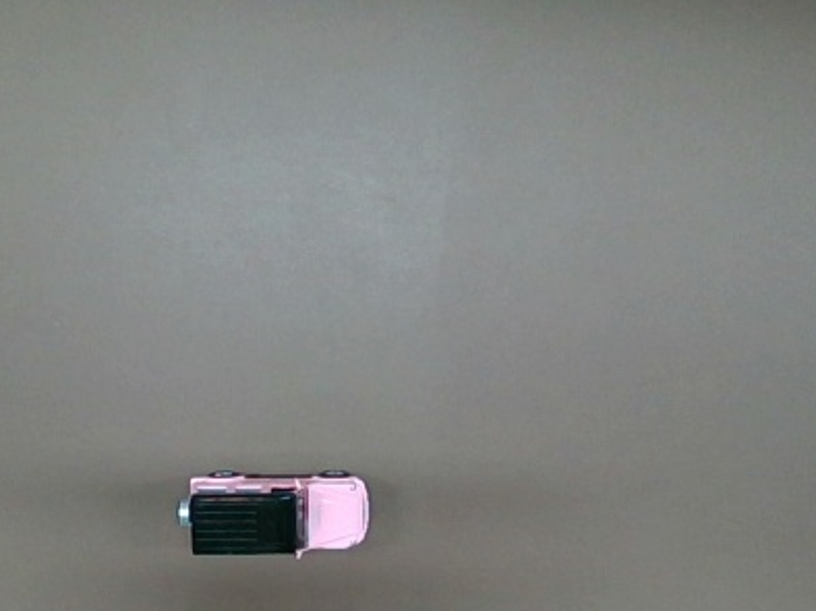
Operator: To push the pink jeep toy off the nearer of the photo's left and right edges, which side of it do I poke, left or right?
Robot: Right
Operator: For the pink jeep toy to be deleted by the crop, which half of the frame should be trimmed off, left or right?
Robot: Left
